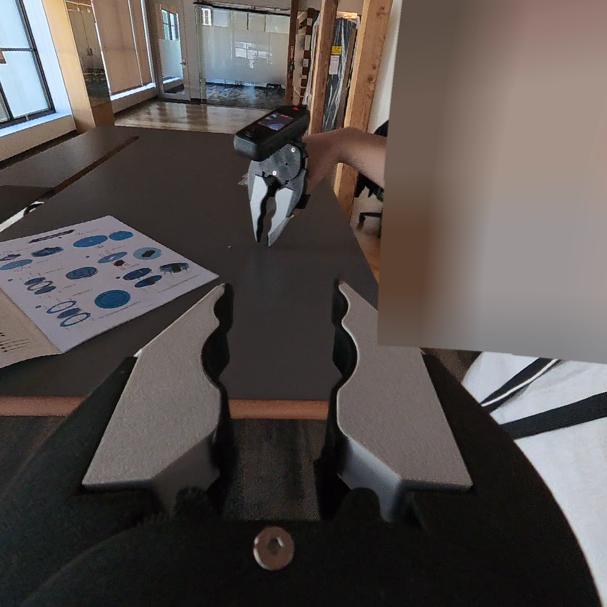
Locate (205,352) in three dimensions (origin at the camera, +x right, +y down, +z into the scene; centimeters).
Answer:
(-2.8, 1.4, 9.3)

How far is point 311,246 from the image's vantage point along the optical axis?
0.565 m

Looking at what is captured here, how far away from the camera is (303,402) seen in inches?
12.04

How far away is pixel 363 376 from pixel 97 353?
1.059ft

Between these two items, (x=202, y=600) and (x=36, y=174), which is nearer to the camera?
(x=202, y=600)

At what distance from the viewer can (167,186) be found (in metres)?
0.727

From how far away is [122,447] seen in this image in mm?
66

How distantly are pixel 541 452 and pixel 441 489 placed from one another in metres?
0.296

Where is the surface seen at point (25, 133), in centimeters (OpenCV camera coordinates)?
(-389.8, -237.4, 452.7)

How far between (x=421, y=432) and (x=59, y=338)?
37.6 cm

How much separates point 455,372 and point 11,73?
268.54 inches

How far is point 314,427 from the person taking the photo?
1.613 metres

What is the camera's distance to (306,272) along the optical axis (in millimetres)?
495

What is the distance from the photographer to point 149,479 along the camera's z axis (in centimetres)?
6.0

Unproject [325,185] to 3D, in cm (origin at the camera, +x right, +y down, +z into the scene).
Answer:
(5.1, -29.2, 84.1)

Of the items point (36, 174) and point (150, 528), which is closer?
point (150, 528)

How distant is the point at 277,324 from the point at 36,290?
11.54 inches

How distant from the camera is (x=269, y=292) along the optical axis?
1.450ft

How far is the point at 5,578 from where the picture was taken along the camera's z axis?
0.046m
